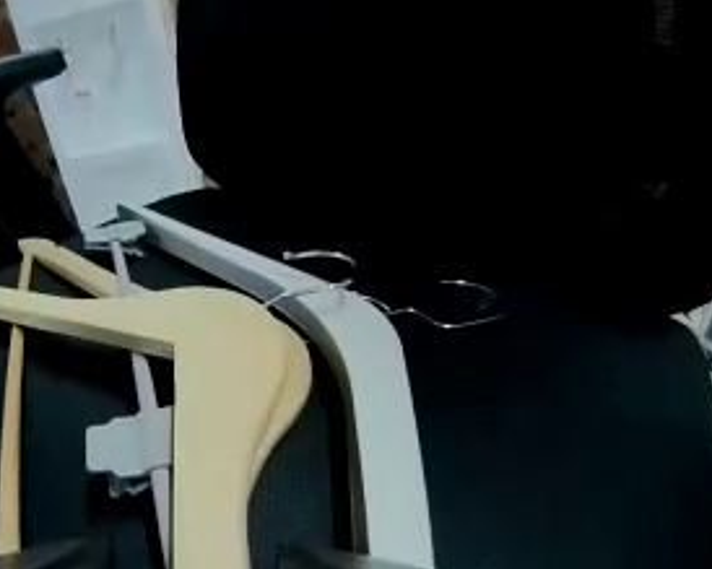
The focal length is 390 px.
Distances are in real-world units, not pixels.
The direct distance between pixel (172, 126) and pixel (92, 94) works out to 174 millimetres.
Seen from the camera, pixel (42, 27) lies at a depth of 529 millimetres.
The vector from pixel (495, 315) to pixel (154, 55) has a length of 751 millimetres.
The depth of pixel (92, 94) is 628 millimetres.
